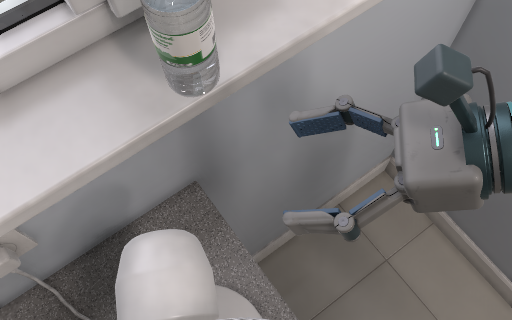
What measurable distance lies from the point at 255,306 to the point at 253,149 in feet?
0.978

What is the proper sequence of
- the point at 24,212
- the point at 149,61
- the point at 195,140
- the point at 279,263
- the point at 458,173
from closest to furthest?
the point at 458,173 → the point at 24,212 → the point at 149,61 → the point at 195,140 → the point at 279,263

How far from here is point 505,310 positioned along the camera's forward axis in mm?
1618

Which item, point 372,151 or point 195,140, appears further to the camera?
point 372,151

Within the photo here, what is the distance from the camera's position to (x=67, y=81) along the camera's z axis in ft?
1.840

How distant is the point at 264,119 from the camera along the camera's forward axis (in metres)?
0.843

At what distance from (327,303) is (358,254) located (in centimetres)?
20.8

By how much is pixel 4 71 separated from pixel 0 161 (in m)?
0.101

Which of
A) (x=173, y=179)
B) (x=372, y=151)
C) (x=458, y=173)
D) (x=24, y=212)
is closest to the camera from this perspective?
(x=458, y=173)

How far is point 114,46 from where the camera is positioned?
0.581 m

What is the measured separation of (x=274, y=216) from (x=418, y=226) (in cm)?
64.3

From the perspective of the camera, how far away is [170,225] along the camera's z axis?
81.7cm

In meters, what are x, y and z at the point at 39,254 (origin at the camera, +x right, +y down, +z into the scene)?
(-0.324, 0.141, 0.716)

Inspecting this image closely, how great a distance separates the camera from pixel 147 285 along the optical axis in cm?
46.4

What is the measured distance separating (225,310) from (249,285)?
60 millimetres

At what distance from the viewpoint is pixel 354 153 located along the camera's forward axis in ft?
4.654

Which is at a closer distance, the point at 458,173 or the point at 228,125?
the point at 458,173

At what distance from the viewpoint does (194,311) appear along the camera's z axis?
462mm

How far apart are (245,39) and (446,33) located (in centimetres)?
70.0

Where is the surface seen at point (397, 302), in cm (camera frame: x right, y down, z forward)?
(48.4, 48.7, 163.5)

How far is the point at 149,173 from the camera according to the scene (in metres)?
0.734

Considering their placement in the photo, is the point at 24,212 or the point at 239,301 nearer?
the point at 24,212

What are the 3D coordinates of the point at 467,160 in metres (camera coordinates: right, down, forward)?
(0.138, 0.000, 0.312)
